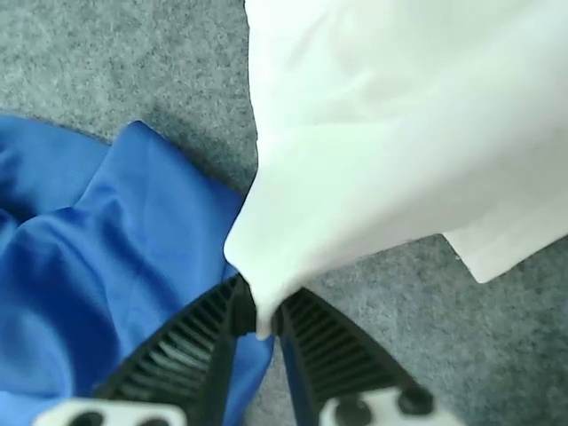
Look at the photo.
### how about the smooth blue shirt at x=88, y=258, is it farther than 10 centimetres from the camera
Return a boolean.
True

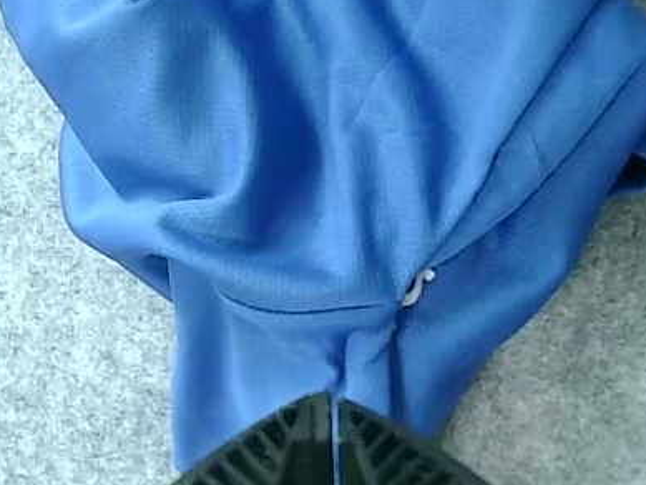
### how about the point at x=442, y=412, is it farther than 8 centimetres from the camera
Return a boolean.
True

